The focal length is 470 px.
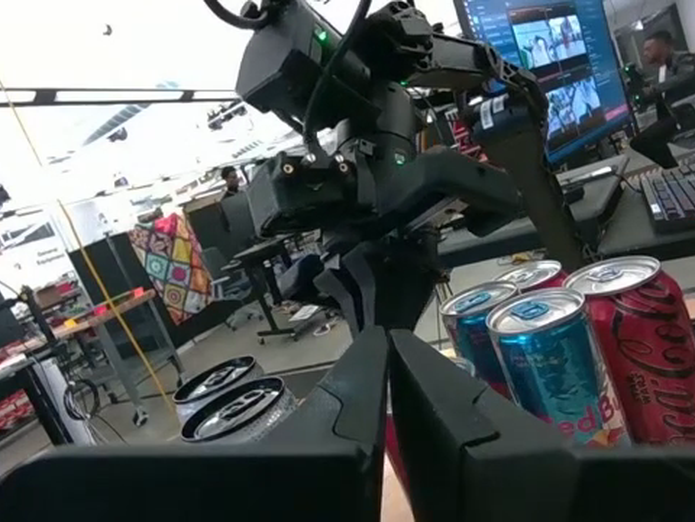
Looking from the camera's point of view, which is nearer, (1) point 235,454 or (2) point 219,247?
(1) point 235,454

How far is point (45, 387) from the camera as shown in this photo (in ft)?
9.68

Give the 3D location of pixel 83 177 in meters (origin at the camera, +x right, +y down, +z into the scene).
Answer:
(-2.651, -0.835, 4.664)

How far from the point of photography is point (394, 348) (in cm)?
9.3

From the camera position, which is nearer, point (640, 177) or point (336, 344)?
point (640, 177)

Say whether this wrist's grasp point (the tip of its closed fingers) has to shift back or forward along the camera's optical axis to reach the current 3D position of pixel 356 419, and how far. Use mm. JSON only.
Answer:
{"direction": "back", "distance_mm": 46}

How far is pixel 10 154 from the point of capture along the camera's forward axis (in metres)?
4.27

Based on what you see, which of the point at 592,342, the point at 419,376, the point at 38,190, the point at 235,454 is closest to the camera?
the point at 235,454

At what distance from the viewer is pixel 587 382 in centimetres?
23.3

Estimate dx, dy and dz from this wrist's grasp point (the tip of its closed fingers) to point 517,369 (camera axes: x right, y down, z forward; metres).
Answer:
(0.077, 0.035, 0.130)

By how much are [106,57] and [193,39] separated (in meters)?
0.74

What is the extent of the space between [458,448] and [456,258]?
1.11 meters

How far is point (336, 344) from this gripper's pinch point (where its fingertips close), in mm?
3660

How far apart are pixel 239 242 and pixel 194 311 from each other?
4.234 ft

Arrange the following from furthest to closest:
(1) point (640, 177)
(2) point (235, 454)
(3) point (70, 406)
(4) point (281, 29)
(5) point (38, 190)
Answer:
(5) point (38, 190) → (3) point (70, 406) → (1) point (640, 177) → (4) point (281, 29) → (2) point (235, 454)

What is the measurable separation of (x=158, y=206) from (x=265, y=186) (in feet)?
17.35

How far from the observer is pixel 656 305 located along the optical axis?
0.832 feet

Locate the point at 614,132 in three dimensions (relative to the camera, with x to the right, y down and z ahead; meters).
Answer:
(0.711, -0.341, 1.247)

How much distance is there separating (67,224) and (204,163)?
5.187 ft

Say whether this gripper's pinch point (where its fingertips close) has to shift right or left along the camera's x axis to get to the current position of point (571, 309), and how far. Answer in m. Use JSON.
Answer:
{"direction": "right", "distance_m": 0.102}

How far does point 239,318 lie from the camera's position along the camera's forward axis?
18.133 ft

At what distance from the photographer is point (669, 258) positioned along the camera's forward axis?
86.8cm

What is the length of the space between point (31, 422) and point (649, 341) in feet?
14.66

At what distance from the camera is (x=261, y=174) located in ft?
0.88

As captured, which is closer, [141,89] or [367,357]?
[367,357]

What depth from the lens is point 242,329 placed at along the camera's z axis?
5.19 m

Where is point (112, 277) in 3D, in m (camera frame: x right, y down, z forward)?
(-2.275, 0.162, 4.498)
